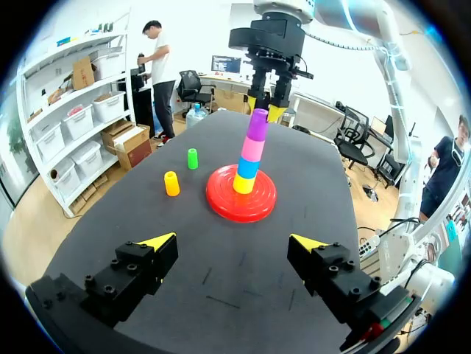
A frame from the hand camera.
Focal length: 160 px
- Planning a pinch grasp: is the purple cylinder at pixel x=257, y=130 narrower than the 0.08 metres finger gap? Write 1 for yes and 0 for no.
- 1
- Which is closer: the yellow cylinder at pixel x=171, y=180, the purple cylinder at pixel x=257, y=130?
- the purple cylinder
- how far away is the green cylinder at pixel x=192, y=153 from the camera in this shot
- 0.417 metres
